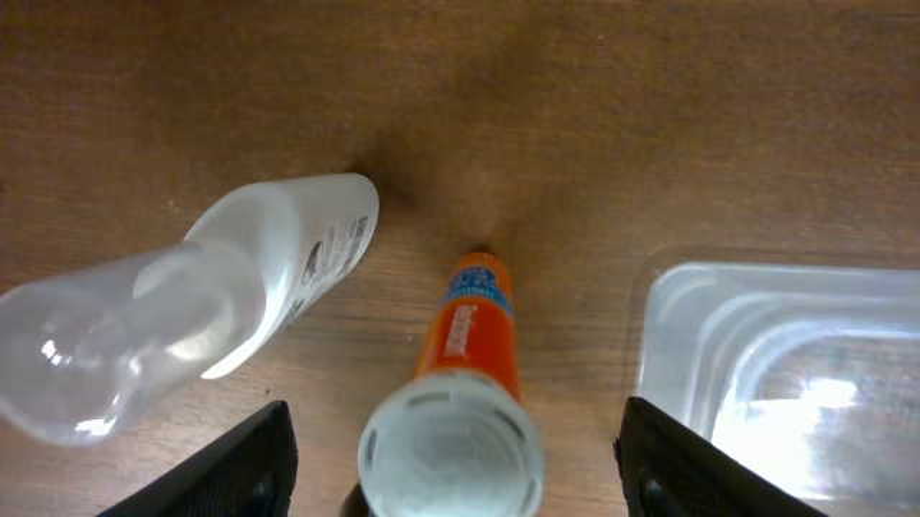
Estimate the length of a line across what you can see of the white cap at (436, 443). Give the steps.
Physical span ≈ 3.3 cm
Opposite edges: (361, 443), (541, 443)
Span in pixels = 541 - 361 = 180 px
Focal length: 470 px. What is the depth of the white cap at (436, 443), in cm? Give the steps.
Depth = focal length * physical span / span in pixels = 470 * 3.3 / 180 = 8.6 cm
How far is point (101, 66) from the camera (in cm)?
21.1
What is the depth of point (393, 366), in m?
0.229
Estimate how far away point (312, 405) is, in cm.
23.7
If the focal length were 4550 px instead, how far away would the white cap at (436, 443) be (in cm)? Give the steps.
Depth = focal length * physical span / span in pixels = 4550 * 3.3 / 180 = 83.4 cm
